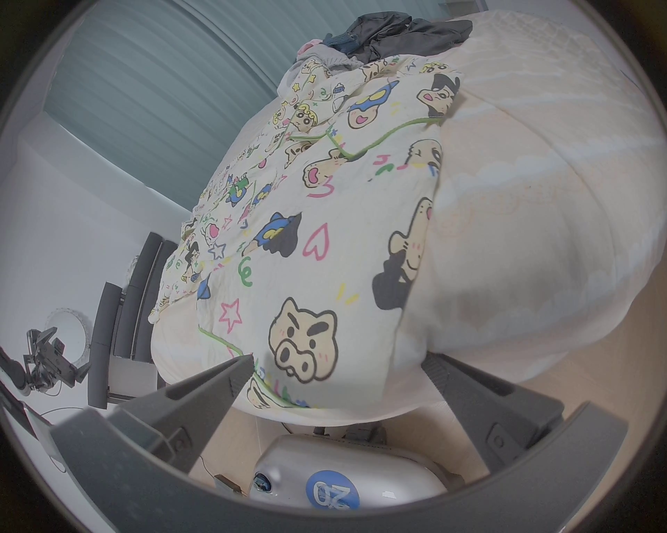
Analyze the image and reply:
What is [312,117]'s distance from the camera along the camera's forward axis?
0.660ft

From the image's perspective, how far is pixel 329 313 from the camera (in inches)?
3.40

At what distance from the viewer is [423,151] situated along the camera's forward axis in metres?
0.08

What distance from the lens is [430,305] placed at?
0.07 m

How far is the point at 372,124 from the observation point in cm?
11.2

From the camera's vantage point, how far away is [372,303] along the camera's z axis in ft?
0.25

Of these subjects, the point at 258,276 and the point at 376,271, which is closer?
the point at 376,271

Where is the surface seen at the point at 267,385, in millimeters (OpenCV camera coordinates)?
(-39, 71, 91)

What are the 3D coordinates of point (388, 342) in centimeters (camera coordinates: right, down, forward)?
(2.4, 3.2, 7.2)

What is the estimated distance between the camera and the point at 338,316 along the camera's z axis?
83 millimetres

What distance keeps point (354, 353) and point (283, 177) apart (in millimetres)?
165

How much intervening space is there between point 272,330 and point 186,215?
236.0 centimetres

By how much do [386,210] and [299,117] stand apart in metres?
0.22

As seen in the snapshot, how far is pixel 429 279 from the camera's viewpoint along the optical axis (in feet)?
0.24

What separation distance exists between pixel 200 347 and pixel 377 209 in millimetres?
198

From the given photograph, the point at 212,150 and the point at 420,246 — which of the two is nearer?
the point at 420,246

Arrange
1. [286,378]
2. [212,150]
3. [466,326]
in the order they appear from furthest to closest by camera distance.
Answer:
1. [212,150]
2. [286,378]
3. [466,326]

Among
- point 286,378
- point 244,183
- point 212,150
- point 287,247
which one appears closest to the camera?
point 286,378

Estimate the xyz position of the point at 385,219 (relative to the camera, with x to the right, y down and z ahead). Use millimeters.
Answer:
(25, -23, 83)

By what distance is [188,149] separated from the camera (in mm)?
1209

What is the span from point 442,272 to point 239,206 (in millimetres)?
232

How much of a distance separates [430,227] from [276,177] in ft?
0.55
